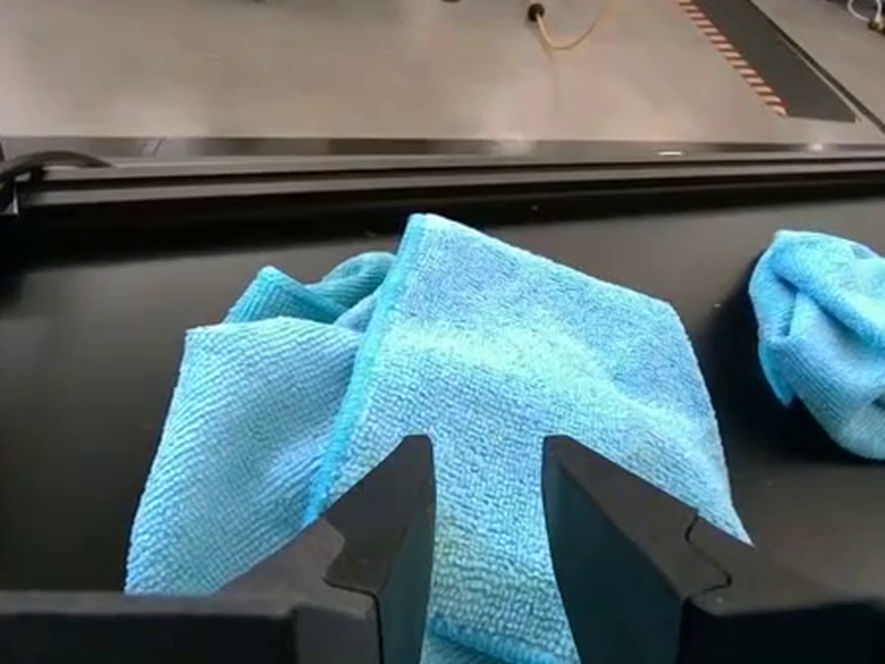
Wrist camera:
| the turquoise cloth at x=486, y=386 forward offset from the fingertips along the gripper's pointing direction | 0.067m. |
